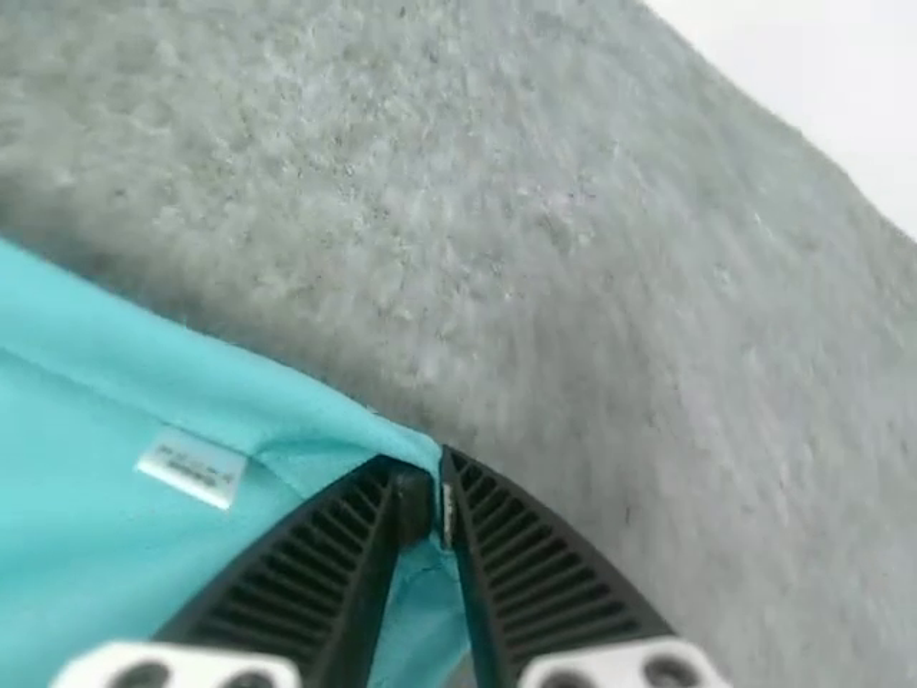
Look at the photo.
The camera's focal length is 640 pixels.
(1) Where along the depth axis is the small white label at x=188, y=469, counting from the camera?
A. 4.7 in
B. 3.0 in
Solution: A. 4.7 in
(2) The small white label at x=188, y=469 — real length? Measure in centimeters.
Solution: 1.7 cm
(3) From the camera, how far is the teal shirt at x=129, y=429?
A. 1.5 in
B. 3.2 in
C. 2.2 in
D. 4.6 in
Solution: D. 4.6 in
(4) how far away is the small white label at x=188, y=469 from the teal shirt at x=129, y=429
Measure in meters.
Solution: 0.013 m
